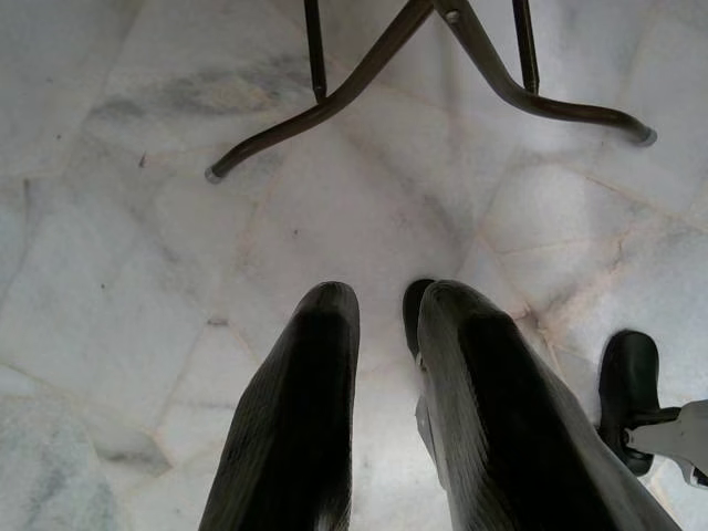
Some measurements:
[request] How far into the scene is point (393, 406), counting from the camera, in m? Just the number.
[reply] 0.669
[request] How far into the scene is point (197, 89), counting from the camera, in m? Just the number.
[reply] 0.727
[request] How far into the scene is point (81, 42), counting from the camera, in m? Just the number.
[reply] 0.792
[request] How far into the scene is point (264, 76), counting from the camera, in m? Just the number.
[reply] 0.713
